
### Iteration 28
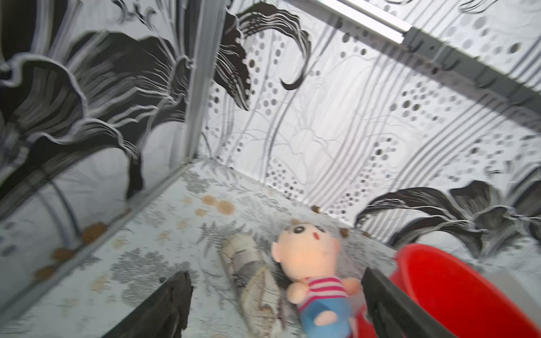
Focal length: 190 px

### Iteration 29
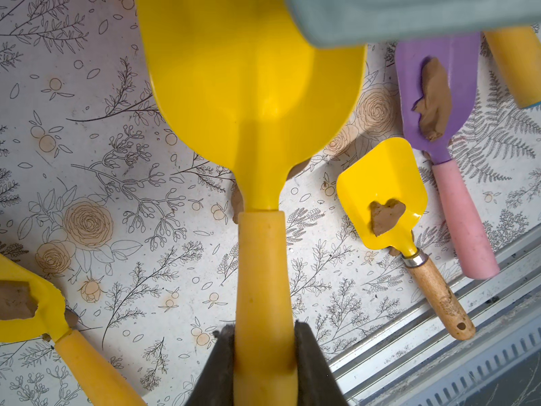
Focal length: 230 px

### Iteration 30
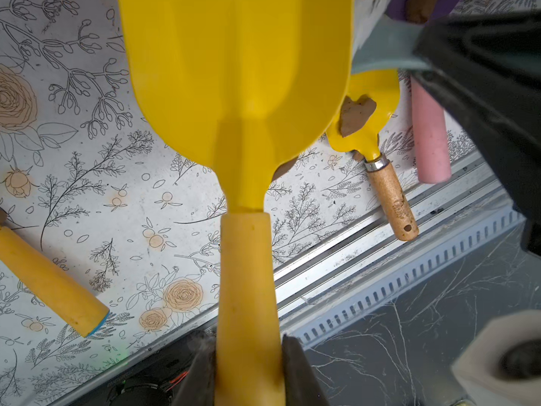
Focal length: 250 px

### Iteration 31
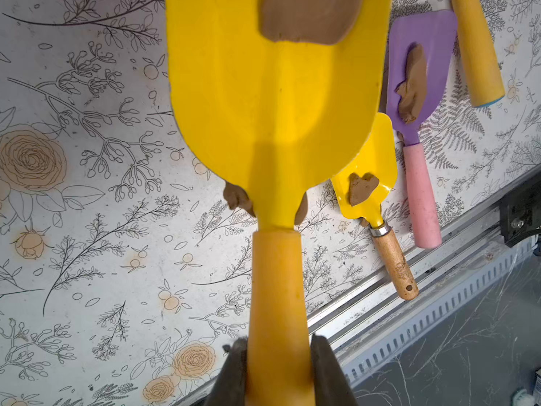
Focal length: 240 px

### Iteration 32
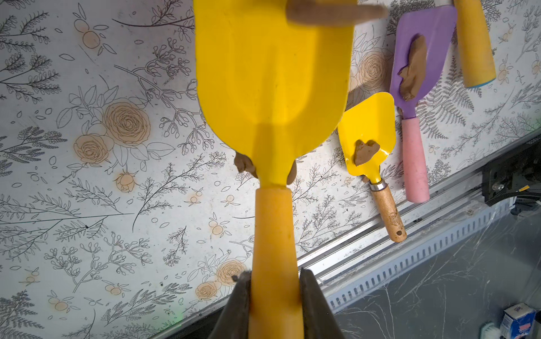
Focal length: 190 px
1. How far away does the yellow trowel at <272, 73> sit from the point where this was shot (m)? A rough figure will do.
Roughly 0.10 m
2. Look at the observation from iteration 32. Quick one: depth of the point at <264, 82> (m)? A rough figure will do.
Roughly 0.10 m
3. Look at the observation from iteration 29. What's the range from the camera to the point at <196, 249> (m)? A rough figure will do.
Roughly 0.20 m
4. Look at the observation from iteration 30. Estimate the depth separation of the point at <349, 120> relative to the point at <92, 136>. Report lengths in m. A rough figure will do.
Roughly 0.05 m
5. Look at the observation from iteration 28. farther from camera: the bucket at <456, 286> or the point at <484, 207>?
The point at <484, 207>
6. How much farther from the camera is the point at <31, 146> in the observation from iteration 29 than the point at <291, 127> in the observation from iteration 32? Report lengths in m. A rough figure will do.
0.07 m
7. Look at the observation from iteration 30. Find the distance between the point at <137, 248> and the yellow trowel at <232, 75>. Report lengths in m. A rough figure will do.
Roughly 0.19 m
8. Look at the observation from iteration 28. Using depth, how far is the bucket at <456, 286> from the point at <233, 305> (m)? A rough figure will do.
Roughly 0.37 m
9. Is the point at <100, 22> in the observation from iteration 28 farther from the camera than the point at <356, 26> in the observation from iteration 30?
Yes
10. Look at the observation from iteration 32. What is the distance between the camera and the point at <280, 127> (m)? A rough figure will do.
Roughly 0.10 m
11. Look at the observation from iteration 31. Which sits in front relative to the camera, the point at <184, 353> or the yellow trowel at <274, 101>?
The yellow trowel at <274, 101>
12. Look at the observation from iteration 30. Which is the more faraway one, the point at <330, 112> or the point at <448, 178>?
The point at <448, 178>
